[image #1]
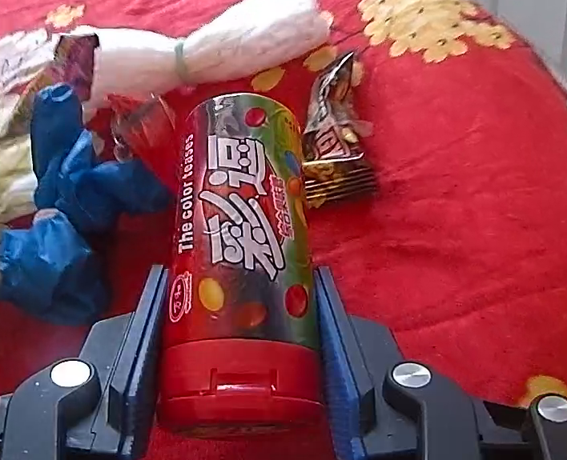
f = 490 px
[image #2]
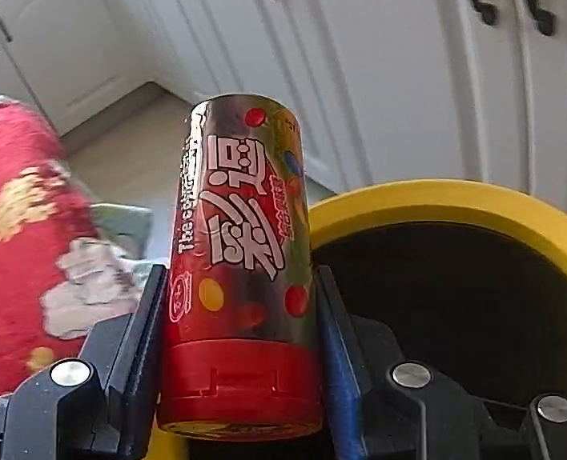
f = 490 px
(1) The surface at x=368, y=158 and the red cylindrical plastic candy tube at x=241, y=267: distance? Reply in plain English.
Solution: Around 70.9 cm.
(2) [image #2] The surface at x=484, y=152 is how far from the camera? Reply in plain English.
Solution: I'd say 53.7 cm.
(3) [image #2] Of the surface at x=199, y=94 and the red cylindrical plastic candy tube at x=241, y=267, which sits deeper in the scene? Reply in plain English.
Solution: I'd go with the surface at x=199, y=94.
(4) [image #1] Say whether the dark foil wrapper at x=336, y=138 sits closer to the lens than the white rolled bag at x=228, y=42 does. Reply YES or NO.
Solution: YES
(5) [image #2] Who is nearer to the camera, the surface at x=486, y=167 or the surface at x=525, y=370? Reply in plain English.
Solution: The surface at x=525, y=370 is the nearer one.
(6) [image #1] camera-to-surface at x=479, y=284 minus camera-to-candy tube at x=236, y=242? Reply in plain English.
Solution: The surface at x=479, y=284 is 3.1 cm farther back.
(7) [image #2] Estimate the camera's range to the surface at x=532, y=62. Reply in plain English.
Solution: Its depth is about 39.2 cm.
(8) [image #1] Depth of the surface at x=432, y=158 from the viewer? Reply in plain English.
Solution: Looks like 16.9 cm.
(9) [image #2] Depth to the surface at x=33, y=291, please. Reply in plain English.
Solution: Somewhere near 27.2 cm.
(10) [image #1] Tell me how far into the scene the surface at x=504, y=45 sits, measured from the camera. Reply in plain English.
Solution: The camera is 18.9 cm from the surface at x=504, y=45.
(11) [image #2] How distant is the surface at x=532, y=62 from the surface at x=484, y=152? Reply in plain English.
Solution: Roughly 15.8 cm in a straight line.
